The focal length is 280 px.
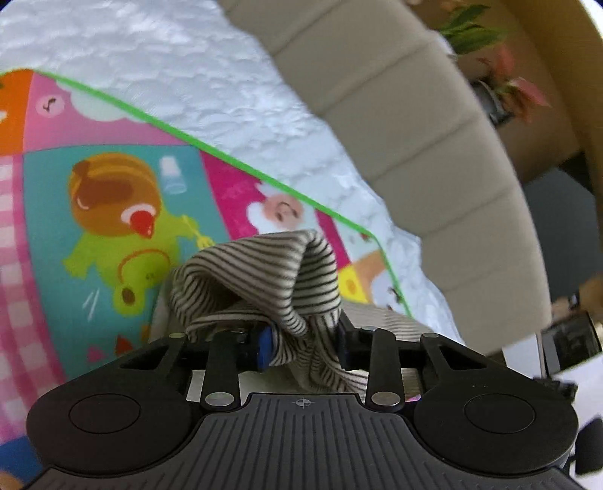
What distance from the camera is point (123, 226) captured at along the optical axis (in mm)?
189

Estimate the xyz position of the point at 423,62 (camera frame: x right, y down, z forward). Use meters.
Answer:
(0.246, -0.379, 0.442)

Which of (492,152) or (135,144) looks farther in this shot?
(492,152)

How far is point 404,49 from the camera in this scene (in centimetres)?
44.0

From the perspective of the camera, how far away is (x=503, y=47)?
46.1 cm

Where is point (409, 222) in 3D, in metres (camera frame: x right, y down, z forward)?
(0.251, -0.065, 0.627)

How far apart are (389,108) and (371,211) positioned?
0.223 m

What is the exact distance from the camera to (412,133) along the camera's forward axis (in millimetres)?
526

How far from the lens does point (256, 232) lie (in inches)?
11.78

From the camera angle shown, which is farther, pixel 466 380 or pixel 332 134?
pixel 332 134

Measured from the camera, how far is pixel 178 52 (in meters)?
0.315

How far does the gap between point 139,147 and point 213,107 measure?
14.9 cm

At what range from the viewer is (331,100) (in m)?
0.541

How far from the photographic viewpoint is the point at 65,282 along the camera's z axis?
0.140 metres

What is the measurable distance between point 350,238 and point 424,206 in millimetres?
270

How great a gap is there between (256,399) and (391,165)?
1.956ft

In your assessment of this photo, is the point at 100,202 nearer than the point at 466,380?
No
